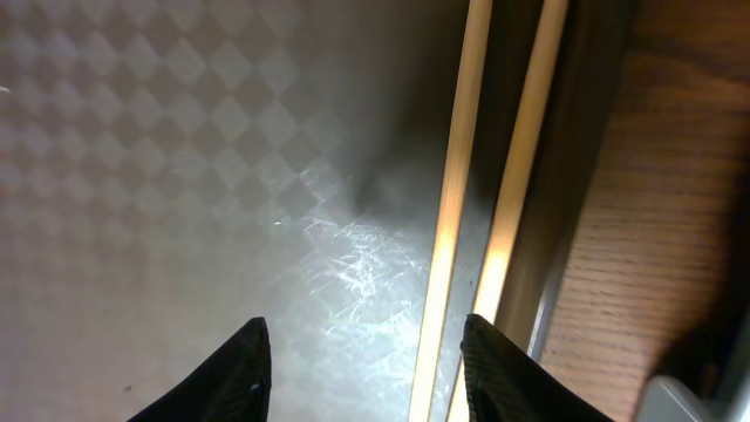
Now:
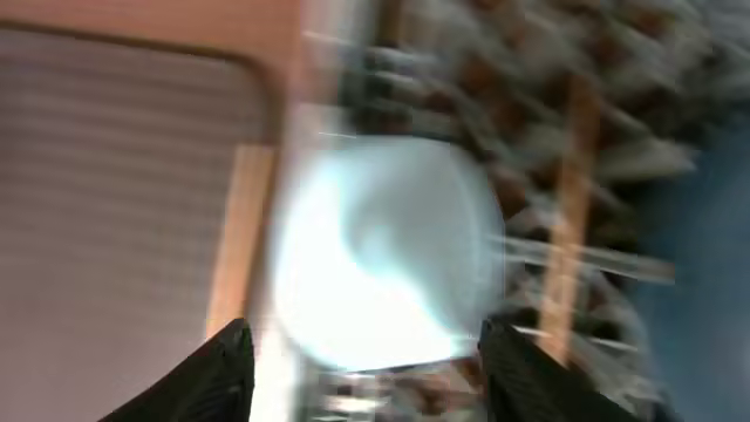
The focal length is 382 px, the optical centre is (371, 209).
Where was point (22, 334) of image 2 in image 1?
[122, 305]
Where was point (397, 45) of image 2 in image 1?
out of view
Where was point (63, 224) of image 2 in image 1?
[139, 111]
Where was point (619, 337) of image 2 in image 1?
out of view
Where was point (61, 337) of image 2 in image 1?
[181, 311]
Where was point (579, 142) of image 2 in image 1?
out of view
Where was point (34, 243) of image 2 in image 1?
[98, 152]
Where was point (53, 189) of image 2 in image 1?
[103, 38]
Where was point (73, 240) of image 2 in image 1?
[163, 143]
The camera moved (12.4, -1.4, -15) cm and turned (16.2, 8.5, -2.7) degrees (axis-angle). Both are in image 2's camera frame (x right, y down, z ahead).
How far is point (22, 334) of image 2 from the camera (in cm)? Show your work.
Same point in image 1: (122, 305)
Lens distortion: small
Without the rotation = (122, 305) rotated by (-16.2, -8.5, 2.7) degrees = (-18, 438)
Disparity in y = 438 - 334 = 104 px
Pixels from centre = 438 - 209 = 229 px
Depth = (focal length · move down - pixels from centre · move ahead) / disparity = (382 · (-1.4) - 229 · (-15)) / 104 = (-534.8 - (-3435)) / 104 = 2900.2 / 104 = 27.9 cm
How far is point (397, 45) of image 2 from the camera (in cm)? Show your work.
Same point in image 1: out of view, so can't triangulate
Depth ≈ 26.0 cm
